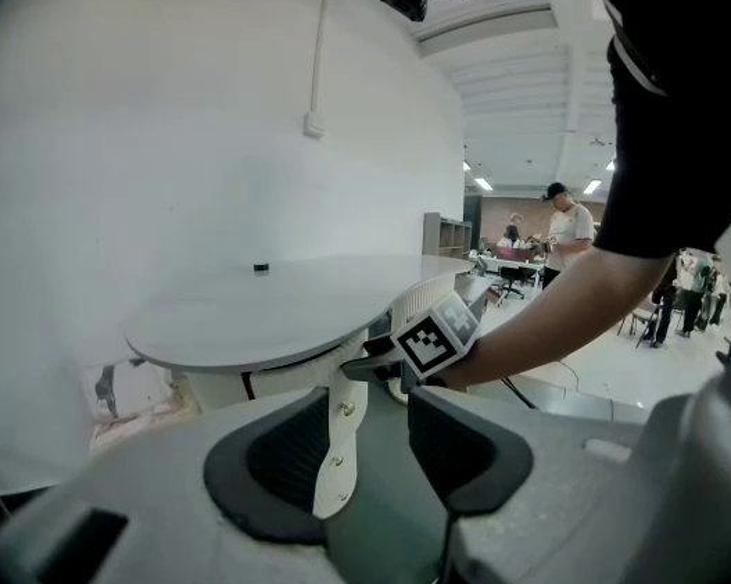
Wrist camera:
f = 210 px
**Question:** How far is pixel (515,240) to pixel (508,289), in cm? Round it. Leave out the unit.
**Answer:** 107

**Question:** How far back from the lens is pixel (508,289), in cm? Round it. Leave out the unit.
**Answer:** 405

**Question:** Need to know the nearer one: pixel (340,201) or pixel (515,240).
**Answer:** pixel (340,201)

